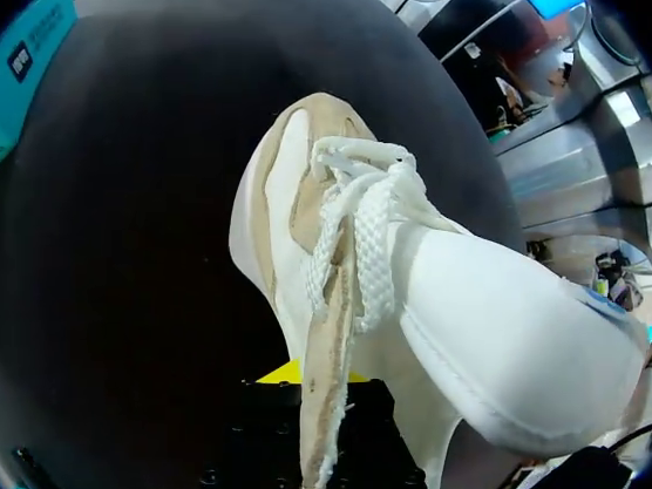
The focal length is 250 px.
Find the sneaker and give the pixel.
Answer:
[328,327]

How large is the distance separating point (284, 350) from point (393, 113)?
0.260 m

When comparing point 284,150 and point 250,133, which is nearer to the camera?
point 284,150

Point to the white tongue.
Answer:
(504, 339)

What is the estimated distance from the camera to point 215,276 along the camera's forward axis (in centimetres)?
15.5

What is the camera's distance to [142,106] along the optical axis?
0.151 meters

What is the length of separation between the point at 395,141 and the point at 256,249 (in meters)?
0.194

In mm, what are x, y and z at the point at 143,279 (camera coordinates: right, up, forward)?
(-124, -22, 135)

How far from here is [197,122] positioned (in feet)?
0.550

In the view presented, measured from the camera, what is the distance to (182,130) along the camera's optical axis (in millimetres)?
162

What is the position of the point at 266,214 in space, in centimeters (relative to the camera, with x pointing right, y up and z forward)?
(-2.9, 1.5, 11.9)

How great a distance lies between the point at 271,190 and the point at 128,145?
0.146 meters

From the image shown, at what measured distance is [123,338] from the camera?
12.1 cm

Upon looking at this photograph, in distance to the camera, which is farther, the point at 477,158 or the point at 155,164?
the point at 477,158

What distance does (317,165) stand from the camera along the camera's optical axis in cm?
10.5

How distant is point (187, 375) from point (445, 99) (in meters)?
0.451

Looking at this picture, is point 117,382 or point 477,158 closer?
point 117,382

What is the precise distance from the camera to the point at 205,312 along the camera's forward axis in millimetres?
148

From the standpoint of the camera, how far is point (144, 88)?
6.02 inches
